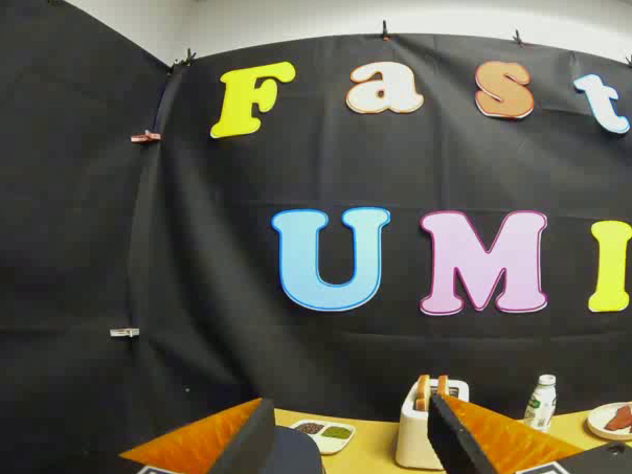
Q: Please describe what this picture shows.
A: Colourful letters hang on a black backdrop above a yellowish table with a white toaster holding bread, a bottle and dishes, while a gripper's orange and black fingers reach in from below.
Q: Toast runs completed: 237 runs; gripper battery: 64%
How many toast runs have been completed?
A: 237 toast runs have been completed.
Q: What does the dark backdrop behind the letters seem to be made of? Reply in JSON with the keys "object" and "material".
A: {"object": "dark backdrop", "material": "fabric"}
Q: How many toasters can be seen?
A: Just one toaster.
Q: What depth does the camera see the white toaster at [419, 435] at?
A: roughly 51.0 cm
